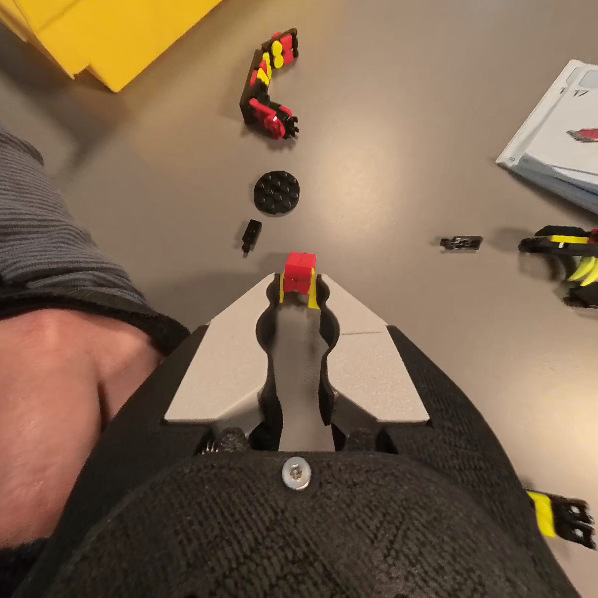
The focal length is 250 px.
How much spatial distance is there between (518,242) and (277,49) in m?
0.215

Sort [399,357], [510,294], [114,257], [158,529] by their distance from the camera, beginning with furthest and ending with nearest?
[114,257] → [510,294] → [399,357] → [158,529]

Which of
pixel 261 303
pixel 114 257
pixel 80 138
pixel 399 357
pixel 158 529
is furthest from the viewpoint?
pixel 80 138

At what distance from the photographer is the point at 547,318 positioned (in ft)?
0.484

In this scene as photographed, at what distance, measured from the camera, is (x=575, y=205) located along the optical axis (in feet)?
0.524

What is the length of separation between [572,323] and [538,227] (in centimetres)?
6.1

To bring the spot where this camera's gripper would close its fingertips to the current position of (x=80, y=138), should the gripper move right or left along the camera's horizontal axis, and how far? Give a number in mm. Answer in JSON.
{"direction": "left", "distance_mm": 172}

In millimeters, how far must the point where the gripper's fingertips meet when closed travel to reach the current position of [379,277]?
52

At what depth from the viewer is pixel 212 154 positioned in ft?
0.613

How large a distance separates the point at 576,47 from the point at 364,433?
31.0 centimetres

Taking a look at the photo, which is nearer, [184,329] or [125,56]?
[184,329]

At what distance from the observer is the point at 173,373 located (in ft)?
0.250

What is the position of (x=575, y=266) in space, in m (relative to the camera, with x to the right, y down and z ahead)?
(0.167, -0.020, 0.152)

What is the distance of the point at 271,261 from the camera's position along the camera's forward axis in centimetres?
16.7

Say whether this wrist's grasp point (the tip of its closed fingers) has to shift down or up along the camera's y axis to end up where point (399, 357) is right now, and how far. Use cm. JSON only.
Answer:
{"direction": "down", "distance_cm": 3.3}

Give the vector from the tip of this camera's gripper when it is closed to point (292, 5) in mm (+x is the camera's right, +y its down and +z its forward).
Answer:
(-5, -233, 57)

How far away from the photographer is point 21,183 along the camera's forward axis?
144 millimetres

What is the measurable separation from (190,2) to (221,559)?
326 mm

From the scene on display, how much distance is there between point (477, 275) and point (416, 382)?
119mm

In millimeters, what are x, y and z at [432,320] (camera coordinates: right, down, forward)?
(81, 13, 152)

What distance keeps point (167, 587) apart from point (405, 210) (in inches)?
7.42

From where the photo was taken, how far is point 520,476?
0.435 ft

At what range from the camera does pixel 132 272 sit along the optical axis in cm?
17.2

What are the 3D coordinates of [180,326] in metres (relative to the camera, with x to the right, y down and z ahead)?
(-0.053, 0.012, 0.112)

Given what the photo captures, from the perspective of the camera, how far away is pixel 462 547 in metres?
0.041

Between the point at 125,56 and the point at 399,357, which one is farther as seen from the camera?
the point at 125,56

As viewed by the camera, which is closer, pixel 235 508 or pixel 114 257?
pixel 235 508
